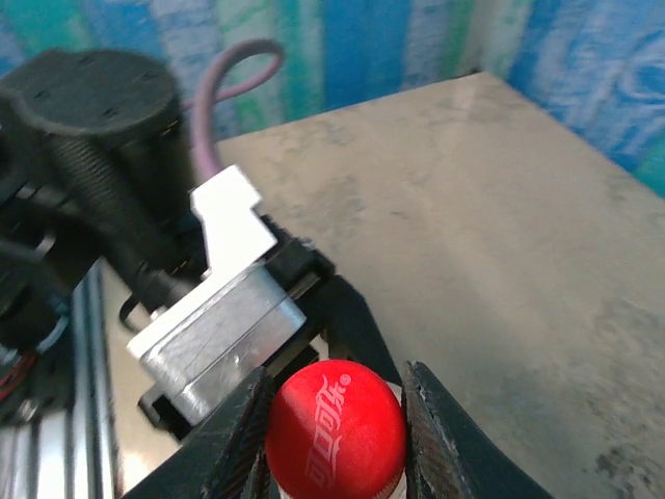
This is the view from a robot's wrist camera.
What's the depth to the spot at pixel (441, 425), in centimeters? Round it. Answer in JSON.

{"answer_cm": 6}

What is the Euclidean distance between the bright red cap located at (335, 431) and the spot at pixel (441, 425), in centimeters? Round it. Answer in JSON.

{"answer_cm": 3}

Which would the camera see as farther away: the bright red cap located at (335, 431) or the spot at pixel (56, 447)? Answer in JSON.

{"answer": "spot at pixel (56, 447)"}

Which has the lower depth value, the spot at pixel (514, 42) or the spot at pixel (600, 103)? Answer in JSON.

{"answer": "spot at pixel (600, 103)"}

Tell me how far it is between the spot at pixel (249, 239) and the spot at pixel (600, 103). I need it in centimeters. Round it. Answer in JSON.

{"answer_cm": 67}

